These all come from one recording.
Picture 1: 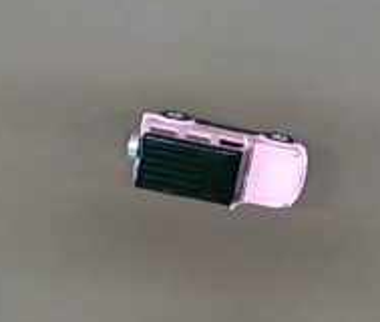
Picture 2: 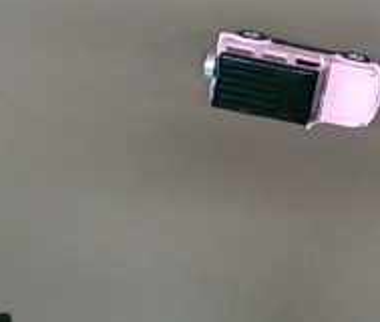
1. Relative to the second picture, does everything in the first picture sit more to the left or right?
left
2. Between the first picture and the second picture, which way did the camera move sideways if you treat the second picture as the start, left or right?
right
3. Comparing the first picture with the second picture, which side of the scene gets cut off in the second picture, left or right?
right
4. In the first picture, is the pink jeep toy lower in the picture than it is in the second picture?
yes
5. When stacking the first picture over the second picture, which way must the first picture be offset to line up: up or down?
up
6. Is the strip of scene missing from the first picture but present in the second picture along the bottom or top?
bottom
